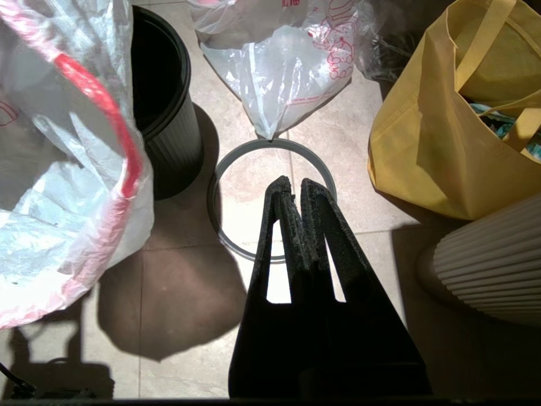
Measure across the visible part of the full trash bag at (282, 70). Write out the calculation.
Real span ≈ 29.6 cm
Endpoints: (213, 70), (353, 70)
Span in pixels = 353 − 213 = 140 px
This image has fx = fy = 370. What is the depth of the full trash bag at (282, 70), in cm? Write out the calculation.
Depth = focal length × real span / span in pixels = 370 × 29.6 / 140 = 78.2 cm
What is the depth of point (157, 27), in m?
0.558
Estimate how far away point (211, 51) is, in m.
0.791
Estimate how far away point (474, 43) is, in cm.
47.8
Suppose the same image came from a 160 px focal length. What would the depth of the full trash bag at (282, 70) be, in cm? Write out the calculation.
Depth = focal length × real span / span in pixels = 160 × 29.6 / 140 = 33.8 cm
